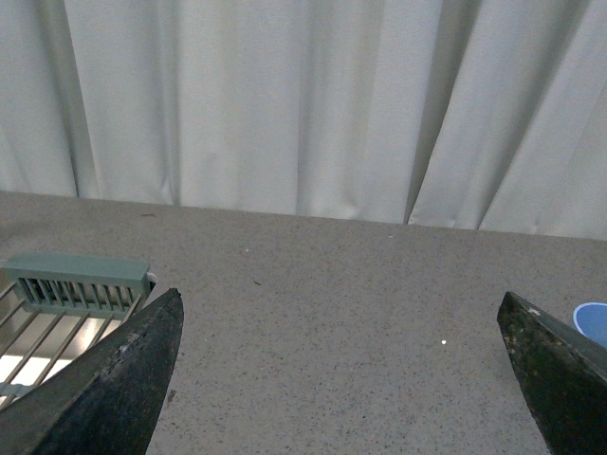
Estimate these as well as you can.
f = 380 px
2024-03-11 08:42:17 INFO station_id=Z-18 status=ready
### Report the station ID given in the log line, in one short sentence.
The station ID is Z-18.

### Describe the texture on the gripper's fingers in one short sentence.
The fingers have a fine, mesh-like black texture.

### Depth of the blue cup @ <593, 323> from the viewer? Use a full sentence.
The distance between the lens and the blue cup @ <593, 323> is 354 mm.

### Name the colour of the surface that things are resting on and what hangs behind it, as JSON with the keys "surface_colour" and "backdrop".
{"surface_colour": "grey", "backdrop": "white curtain"}

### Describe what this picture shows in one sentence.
Two dark gripper fingers reach in over a grey surface in front of a pale curtain, with a grey-green slotted rack-like object on the left and part of a rounded blue object at the right edge.

